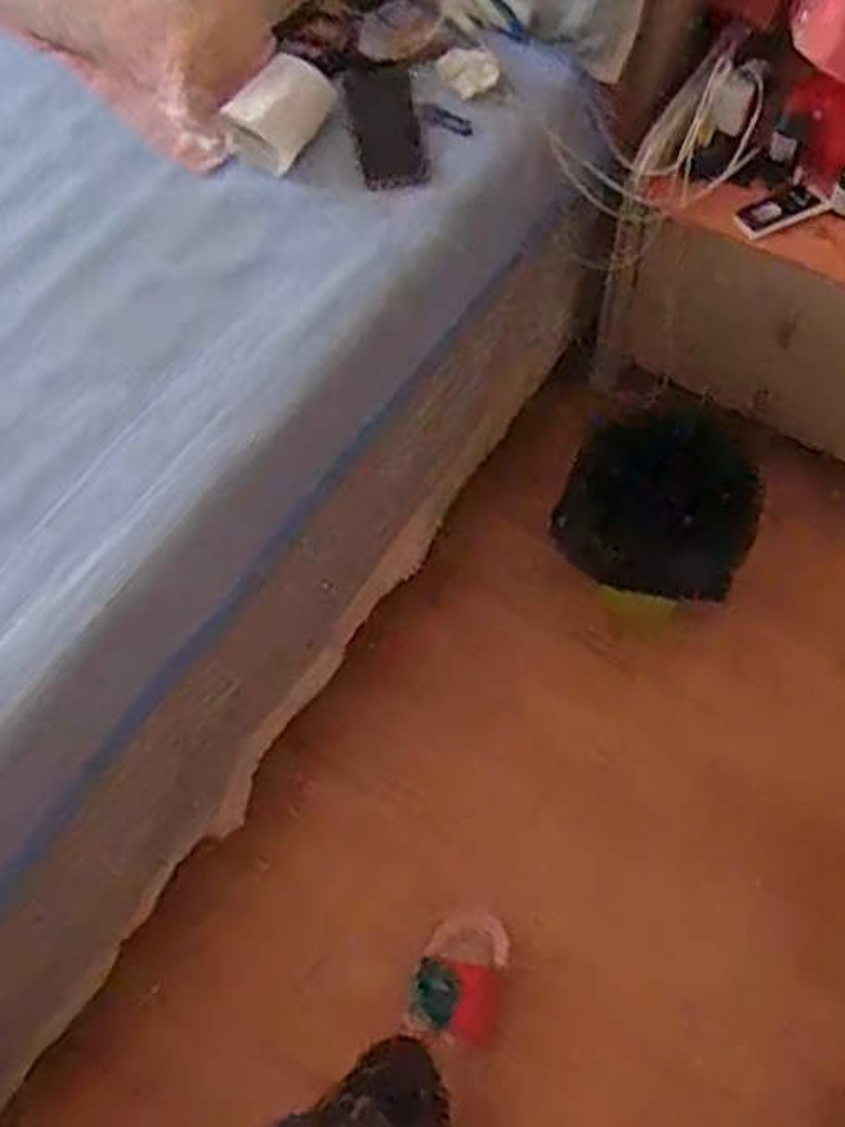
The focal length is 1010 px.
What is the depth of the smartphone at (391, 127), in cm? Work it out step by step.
Edges: (370, 64), (398, 189)
Real size parallel to the image plane ≈ 15.1 cm
Size in pixels = √((398 − 370)² + (189 − 64)²) = 128 px
Distance = focal length × real size / size in pixels = 1010 × 15.1 / 128 = 119.1 cm
